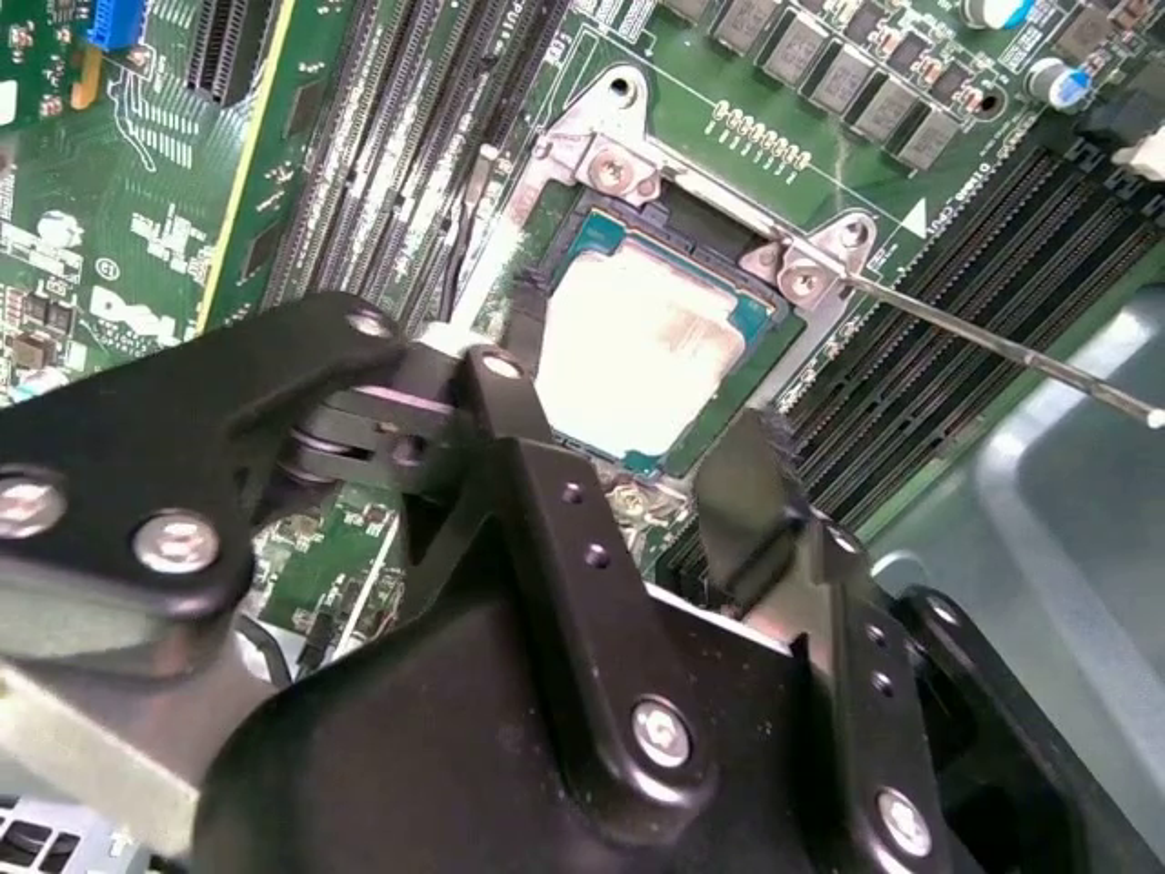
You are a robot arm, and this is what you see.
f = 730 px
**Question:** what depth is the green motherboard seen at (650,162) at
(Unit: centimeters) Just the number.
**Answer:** 14.0

